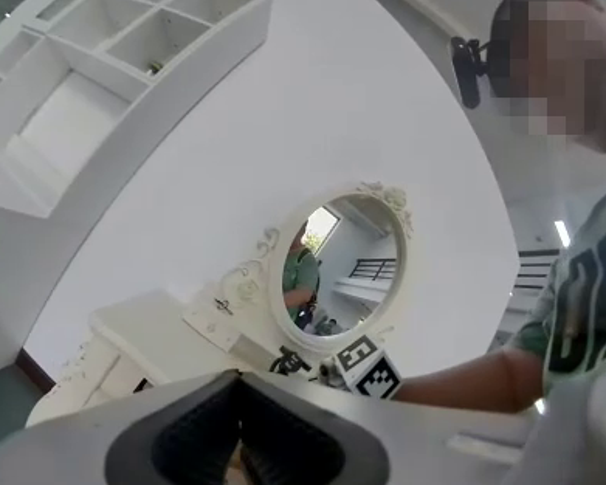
Let me know how far beyond pixel (310, 268) pixel (447, 205) sits along the viewing direction. In cm, please.
Answer:
About 19.2 cm.
Out of pixel (392, 295) and pixel (50, 399), which is closer in?
Answer:
Pixel (50, 399) sits closer.
Give me the range from the camera to pixel (346, 129). In cm, please.
Answer:
95.3 cm, roughly.
What's the length of the vector from pixel (447, 205) to pixel (321, 115) in cm?
Answer:
Somewhere around 68.3 cm.
Work out how far pixel (50, 399) is from pixel (262, 205). In cm, please.
Answer:
~82.0 cm
